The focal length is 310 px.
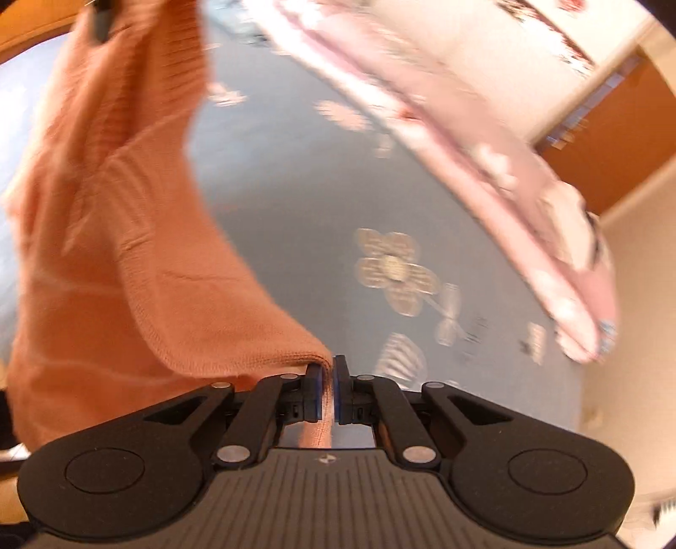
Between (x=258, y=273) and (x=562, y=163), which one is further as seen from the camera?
(x=562, y=163)

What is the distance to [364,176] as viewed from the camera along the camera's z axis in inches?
25.27

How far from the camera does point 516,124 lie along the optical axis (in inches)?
57.71

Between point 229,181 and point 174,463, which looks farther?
point 229,181

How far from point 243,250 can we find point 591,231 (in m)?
0.864

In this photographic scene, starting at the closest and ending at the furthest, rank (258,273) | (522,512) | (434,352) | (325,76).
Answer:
(522,512) < (258,273) < (434,352) < (325,76)

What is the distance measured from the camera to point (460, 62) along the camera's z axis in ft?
4.508

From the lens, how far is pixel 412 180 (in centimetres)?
72.3

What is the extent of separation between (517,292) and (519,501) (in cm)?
82.2

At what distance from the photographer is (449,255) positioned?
65.3 cm

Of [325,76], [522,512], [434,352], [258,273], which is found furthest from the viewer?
[325,76]

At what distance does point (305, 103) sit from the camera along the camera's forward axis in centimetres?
68.4

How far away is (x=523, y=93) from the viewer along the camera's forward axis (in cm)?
131.9

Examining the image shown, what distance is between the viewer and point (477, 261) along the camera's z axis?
69.8 centimetres

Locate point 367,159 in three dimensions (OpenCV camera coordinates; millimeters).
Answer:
(77, -304, 678)

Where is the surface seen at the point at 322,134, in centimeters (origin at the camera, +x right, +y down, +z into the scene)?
(-2.8, -35.4, 65.0)

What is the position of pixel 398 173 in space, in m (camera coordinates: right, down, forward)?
(0.154, -0.283, 0.709)

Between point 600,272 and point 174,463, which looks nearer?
point 174,463

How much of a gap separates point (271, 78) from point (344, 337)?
693 millimetres

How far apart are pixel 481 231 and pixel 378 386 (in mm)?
800

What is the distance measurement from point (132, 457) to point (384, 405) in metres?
0.064

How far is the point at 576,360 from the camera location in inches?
29.13

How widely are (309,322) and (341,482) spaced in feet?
1.274
